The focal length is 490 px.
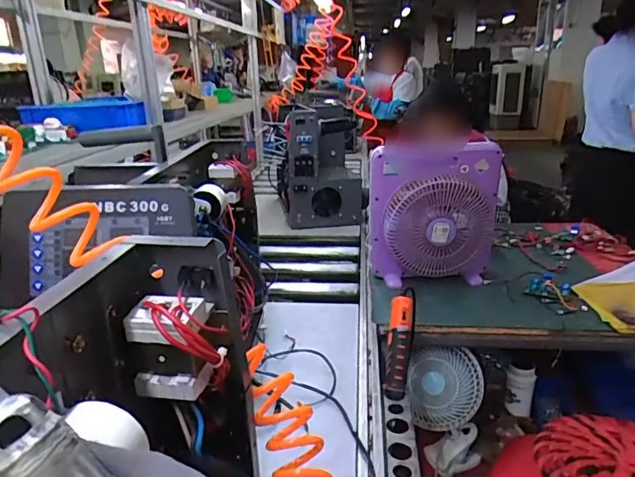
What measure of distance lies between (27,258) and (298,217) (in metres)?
1.08

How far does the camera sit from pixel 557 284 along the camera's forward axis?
1.18 metres

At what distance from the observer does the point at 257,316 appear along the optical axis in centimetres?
109.7

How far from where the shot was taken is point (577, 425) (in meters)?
0.99

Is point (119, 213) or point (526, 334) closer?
point (119, 213)

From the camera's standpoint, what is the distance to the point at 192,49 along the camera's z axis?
93.77 inches

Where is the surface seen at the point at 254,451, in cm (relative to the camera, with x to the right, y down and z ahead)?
(-6.4, 21.5, 49.5)

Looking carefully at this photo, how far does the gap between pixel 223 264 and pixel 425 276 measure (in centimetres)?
86.9

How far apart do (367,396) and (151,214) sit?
0.52m

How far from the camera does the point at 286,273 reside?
1.46m

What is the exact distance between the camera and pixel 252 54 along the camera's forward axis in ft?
8.08

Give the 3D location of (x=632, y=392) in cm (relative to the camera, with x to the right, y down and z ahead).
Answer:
(91.1, 44.6, 141.8)

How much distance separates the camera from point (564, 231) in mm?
1533

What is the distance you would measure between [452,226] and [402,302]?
0.30 metres

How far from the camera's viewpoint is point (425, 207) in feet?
3.77

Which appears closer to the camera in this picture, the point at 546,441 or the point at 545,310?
the point at 546,441

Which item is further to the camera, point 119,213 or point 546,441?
point 546,441

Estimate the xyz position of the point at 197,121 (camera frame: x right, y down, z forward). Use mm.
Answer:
(-407, -394, 1655)

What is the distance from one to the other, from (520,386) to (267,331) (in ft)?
2.32

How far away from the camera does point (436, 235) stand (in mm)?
1165

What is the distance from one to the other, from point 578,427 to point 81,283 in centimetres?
99.4

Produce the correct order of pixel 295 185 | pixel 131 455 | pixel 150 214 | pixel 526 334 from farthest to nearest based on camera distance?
1. pixel 295 185
2. pixel 526 334
3. pixel 150 214
4. pixel 131 455

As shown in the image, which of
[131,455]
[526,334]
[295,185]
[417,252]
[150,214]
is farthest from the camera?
[295,185]
